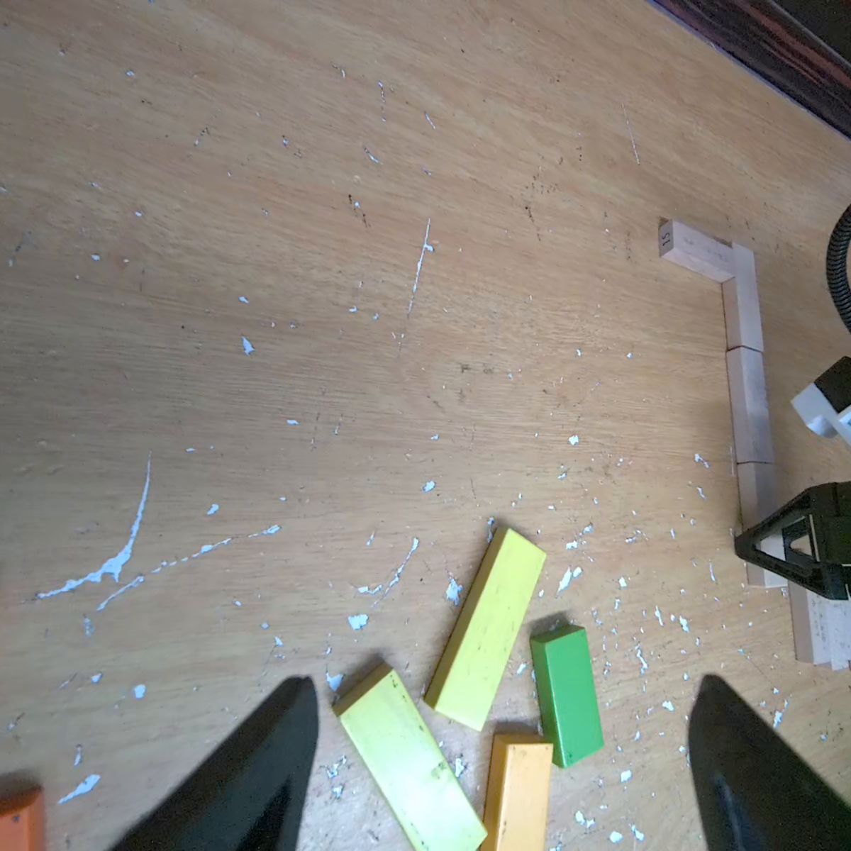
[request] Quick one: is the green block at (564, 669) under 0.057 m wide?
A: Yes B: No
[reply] A: Yes
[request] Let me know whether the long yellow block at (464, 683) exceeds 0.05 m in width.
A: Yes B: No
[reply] B: No
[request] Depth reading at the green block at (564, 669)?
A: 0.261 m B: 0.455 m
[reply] A: 0.261 m
